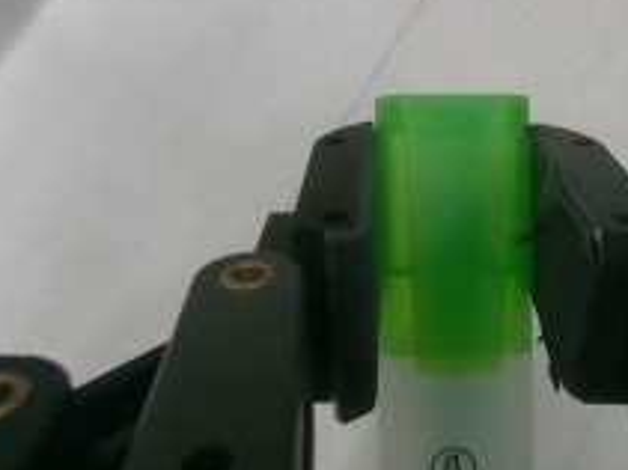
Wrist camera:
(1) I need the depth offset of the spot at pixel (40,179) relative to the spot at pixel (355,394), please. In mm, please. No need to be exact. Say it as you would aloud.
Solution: one hundred three millimetres
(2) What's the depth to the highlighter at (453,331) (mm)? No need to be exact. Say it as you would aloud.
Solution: eighty-five millimetres
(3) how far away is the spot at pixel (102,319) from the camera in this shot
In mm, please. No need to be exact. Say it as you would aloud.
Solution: one hundred seventy-one millimetres
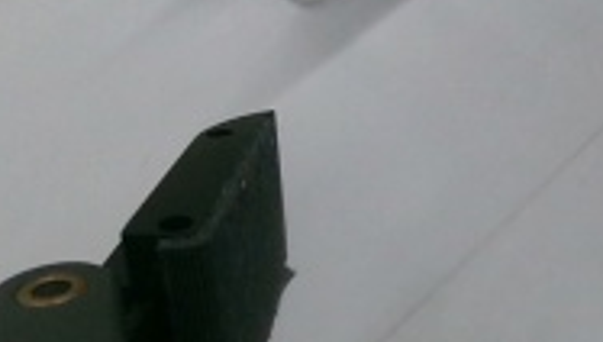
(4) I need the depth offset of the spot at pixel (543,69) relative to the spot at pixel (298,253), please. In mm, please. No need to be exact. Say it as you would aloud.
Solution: thirty-two millimetres
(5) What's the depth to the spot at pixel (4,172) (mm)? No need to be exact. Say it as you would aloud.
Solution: two hundred fifty millimetres
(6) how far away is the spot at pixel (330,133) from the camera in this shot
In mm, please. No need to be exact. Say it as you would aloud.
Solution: two hundred thirty-nine millimetres
